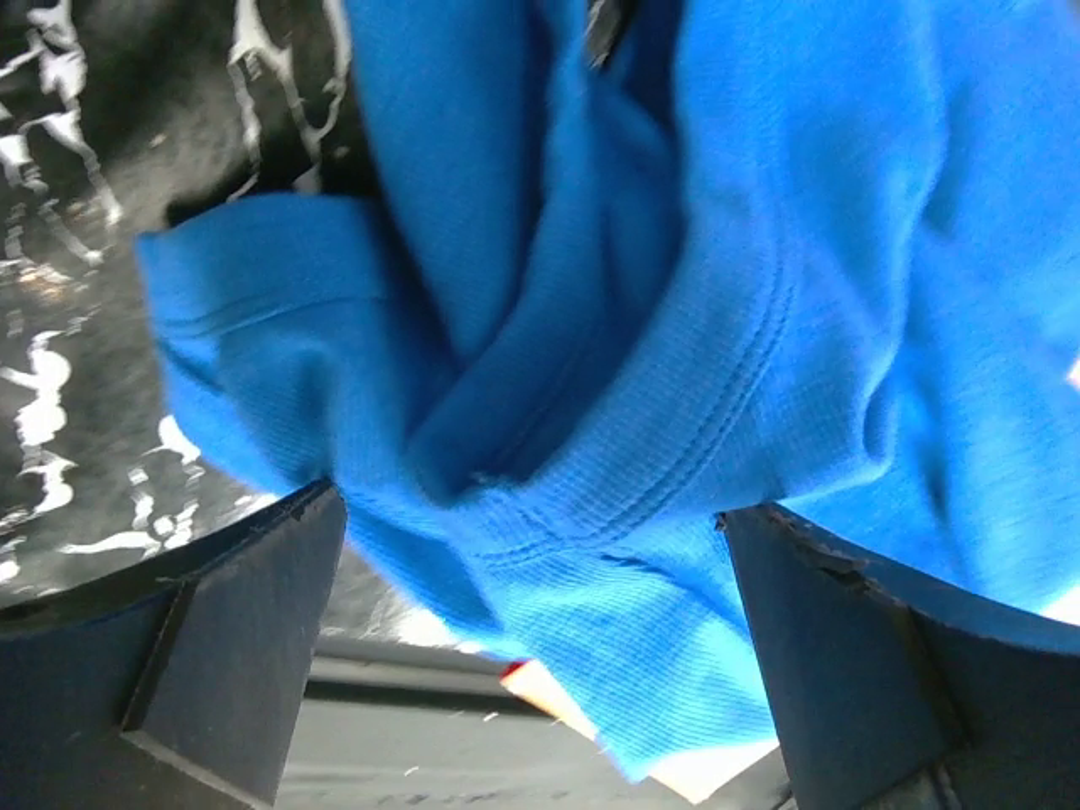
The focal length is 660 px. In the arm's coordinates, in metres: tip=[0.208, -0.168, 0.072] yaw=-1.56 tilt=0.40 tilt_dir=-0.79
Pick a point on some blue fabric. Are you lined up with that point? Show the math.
Blue fabric: at (760, 262)
Where the gripper would land: (534, 496)
Offset right in the picture ≈ 0.045 m
Offset up in the picture ≈ 0.053 m
Picture right, in the arm's axes = (cos(yaw), sin(yaw)) = (cos(-1.56), sin(-1.56)) = (0.011, -1.000)
Picture up, in the arm's axes = (-sin(yaw), cos(yaw)) = (1.000, 0.011)
Move = offset right × picture right + offset up × picture up = 0.045 × (0.011, -1.000) + 0.053 × (1.000, 0.011) = (0.053, -0.044) m
New position = tip + move = (0.208, -0.168) + (0.053, -0.044) = (0.261, -0.212) m
Distance to move = √(0.053² + (-0.044)²) = 0.069 m
Lined up (within 0.02 m)? 0.069 ≥ 0.02, so no
